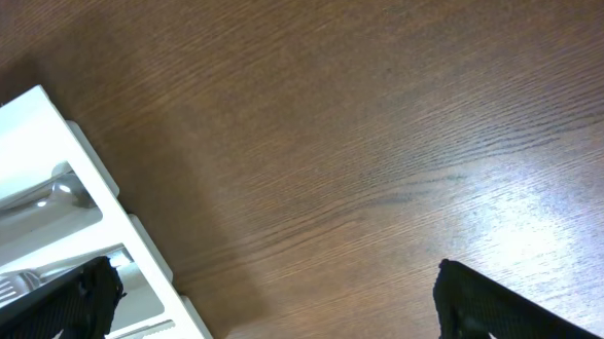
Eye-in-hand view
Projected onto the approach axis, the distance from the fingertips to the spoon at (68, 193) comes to 0.22 m.
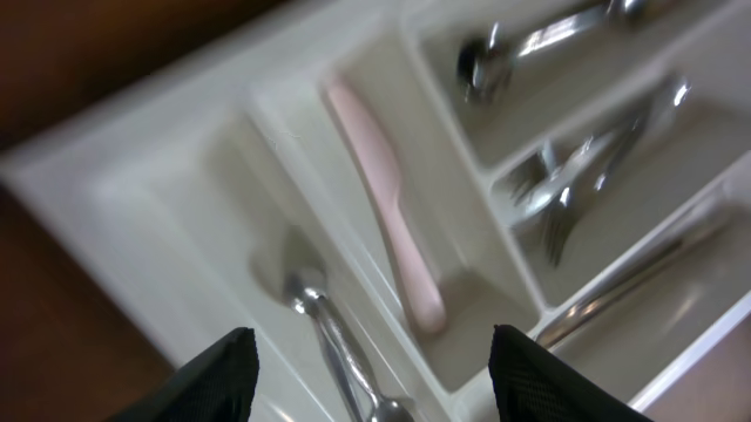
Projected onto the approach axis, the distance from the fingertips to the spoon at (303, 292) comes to 0.12 m.
